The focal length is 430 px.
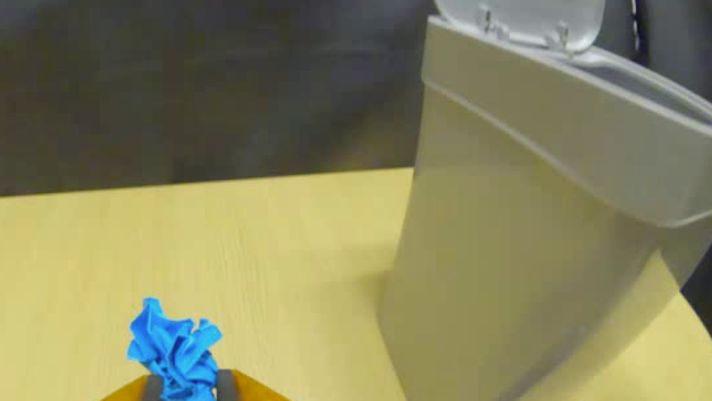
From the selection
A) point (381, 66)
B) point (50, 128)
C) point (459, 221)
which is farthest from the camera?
point (381, 66)

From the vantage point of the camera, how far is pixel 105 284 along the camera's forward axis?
1.614 ft

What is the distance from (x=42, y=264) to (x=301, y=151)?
51.4 cm

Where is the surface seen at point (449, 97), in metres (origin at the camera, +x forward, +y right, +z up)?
(0.327, 0.081, 0.089)

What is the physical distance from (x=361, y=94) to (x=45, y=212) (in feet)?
2.138

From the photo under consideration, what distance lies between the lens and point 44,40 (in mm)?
486

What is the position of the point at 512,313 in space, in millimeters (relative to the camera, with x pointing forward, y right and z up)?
(286, 122, -89)

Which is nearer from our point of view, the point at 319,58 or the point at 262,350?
the point at 262,350

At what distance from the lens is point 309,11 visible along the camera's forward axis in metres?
0.663

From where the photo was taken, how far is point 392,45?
0.761 m

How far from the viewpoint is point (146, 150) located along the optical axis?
2.166 feet

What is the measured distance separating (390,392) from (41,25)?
77.1cm

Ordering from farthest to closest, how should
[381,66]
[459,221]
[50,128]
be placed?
1. [381,66]
2. [50,128]
3. [459,221]

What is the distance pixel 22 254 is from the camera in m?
0.501

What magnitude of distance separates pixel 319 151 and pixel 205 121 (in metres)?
0.232

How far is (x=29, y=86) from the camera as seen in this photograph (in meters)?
0.508

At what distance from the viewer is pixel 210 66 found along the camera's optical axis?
0.638 m

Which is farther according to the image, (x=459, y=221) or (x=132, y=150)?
(x=132, y=150)

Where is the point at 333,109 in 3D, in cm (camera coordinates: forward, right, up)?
(77.7, -3.7, 19.0)

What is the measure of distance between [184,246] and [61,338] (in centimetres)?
25.7

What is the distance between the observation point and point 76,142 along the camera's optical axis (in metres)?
0.595

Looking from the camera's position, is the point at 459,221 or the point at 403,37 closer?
the point at 459,221

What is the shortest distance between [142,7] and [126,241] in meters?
0.436
